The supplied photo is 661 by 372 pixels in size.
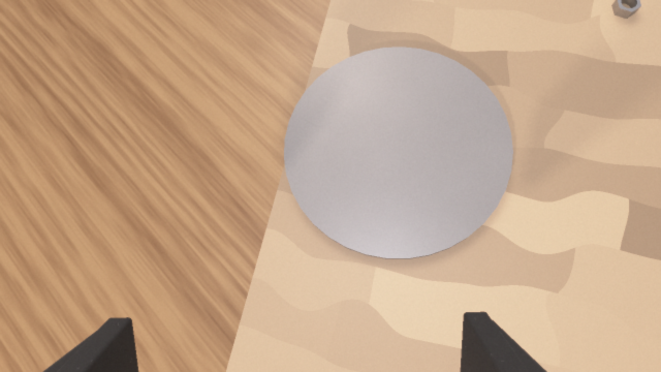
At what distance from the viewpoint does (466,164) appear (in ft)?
0.607

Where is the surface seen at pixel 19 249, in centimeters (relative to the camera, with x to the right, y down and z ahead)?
(-15.0, 3.1, 20.3)

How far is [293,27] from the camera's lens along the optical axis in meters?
0.221

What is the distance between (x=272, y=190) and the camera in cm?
19.7

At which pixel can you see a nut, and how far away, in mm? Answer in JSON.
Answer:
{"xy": [625, 10], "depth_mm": 196}

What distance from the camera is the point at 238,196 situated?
0.198 meters

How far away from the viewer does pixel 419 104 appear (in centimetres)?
19.5

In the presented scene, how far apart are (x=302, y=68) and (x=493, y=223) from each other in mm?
117

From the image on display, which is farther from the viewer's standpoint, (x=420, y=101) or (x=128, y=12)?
(x=128, y=12)

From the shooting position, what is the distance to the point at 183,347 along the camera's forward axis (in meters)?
0.181

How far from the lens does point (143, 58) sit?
0.226 m

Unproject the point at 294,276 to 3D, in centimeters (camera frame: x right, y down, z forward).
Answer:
(-1.5, 3.9, 18.4)

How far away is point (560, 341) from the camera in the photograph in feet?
0.540

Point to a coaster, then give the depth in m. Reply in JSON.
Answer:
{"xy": [398, 153], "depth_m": 0.190}

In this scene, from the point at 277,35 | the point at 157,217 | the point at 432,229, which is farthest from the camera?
the point at 277,35

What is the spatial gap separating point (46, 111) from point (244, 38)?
0.366ft

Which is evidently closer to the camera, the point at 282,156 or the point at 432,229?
the point at 432,229

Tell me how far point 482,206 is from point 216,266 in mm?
119
